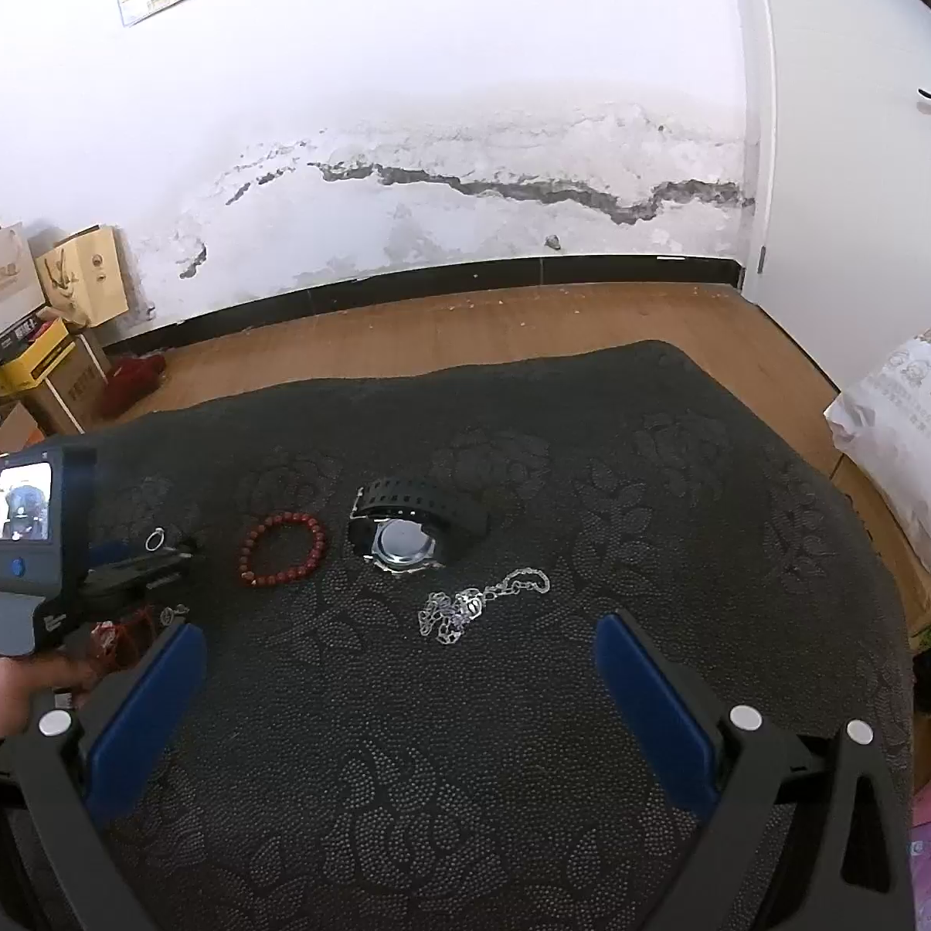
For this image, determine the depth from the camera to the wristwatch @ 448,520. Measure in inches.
From the lens, the wristwatch @ 448,520 is about 10.2 in away.
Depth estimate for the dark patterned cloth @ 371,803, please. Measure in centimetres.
From the viewpoint of this photo, the dark patterned cloth @ 371,803 is 20.7 cm away.
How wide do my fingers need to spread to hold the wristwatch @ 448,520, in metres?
A gripper closing on the wristwatch @ 448,520 needs an opening of about 0.071 m.
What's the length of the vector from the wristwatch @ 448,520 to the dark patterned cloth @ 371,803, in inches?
The segment joining the wristwatch @ 448,520 and the dark patterned cloth @ 371,803 has a length of 6.4 in.
